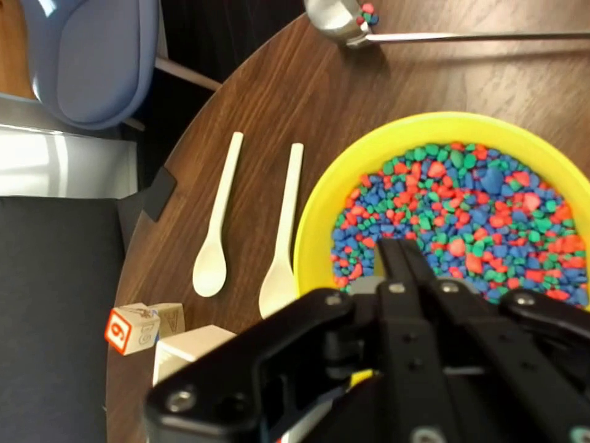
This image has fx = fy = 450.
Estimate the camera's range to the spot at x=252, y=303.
Its depth is about 39cm.
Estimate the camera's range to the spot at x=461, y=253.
Its depth is about 25cm.
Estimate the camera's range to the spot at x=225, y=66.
Its depth is about 142cm.
